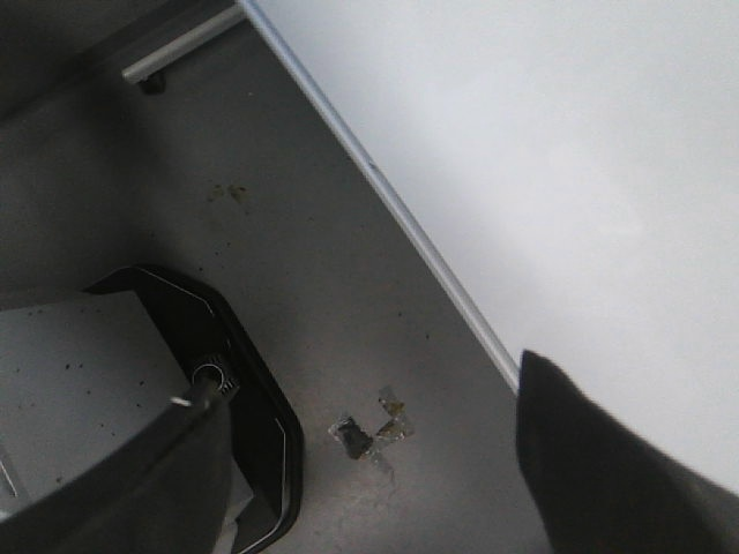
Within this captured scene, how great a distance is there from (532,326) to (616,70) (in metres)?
0.17

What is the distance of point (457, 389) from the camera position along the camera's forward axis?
41.25 inches

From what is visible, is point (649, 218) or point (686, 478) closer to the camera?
point (686, 478)

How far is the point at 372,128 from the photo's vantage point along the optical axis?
0.43 m

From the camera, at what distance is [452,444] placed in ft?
3.38

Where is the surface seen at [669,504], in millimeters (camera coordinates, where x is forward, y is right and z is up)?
(67, 36, -28)

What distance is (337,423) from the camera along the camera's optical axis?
3.409ft

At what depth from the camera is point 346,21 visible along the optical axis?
1.337 ft

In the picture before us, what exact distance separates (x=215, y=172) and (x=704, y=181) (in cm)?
98.0

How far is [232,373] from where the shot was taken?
0.93 metres

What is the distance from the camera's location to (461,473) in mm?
1022

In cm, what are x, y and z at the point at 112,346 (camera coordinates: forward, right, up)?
(75.8, -33.5, -11.0)

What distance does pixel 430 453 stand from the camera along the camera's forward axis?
1.03 m

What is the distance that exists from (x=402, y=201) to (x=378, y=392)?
2.198 feet

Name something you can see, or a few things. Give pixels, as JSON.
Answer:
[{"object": "round knob", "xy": [209, 375]}]

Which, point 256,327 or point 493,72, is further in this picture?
point 256,327

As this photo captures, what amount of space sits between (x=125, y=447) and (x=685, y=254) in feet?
0.96

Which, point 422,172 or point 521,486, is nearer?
point 422,172
